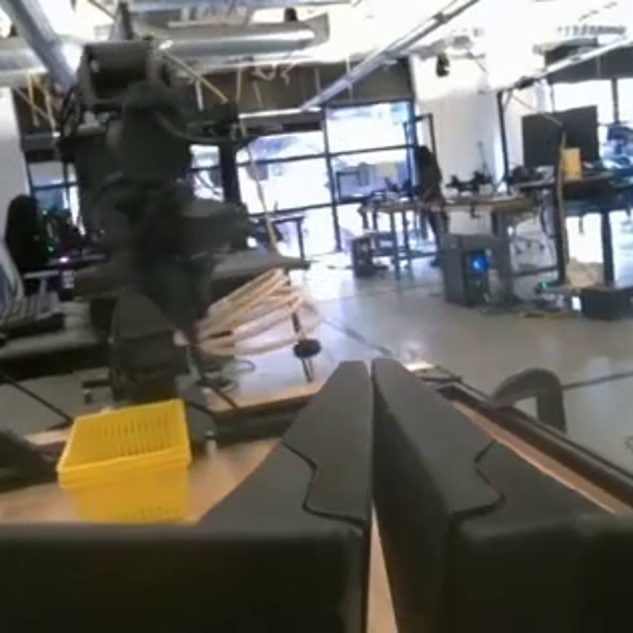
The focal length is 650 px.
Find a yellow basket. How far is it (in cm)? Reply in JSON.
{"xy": [125, 461], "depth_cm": 56.7}
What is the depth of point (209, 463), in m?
0.713
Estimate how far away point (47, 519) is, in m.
0.628
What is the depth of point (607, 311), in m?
4.515
